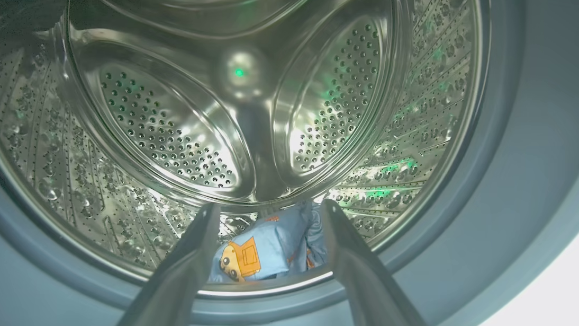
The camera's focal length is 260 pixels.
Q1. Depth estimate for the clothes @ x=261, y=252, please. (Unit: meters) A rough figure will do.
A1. 0.29 meters

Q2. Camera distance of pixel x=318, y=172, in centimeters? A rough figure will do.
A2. 50 centimeters

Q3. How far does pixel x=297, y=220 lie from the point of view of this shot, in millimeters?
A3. 328 millimeters

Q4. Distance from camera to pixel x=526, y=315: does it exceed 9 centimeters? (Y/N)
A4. Y

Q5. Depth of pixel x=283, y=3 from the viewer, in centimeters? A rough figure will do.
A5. 38 centimeters

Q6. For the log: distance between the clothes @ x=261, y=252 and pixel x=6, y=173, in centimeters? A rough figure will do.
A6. 22 centimeters

